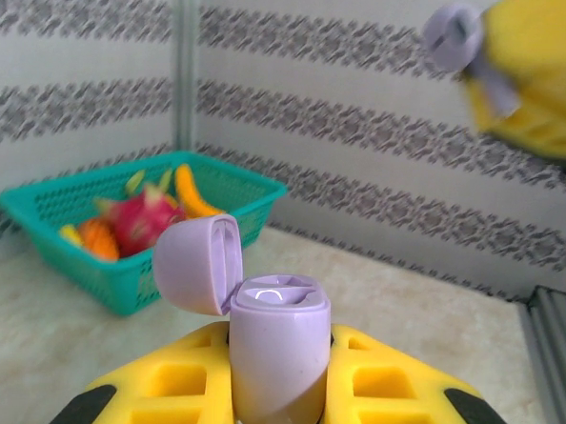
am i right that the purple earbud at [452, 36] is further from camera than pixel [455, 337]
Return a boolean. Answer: false
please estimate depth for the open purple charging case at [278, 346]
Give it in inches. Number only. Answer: 2.6
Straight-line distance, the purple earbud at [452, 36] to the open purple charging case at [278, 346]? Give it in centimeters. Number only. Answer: 8.3
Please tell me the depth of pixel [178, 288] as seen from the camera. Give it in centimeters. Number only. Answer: 7.8
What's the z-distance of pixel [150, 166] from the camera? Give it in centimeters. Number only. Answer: 67.3
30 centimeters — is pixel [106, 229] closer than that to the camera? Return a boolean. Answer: false
